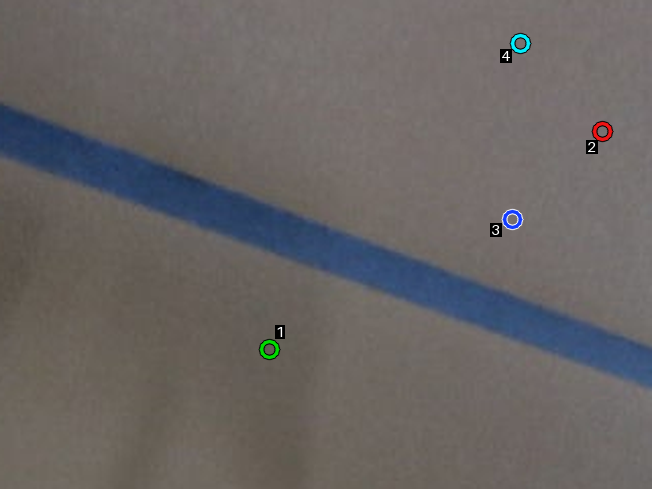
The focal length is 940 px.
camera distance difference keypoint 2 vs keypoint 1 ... 3.9 cm
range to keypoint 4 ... 23.8 cm
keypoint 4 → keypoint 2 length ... 3.1 cm
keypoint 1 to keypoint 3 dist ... 7.0 cm
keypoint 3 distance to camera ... 23.7 cm
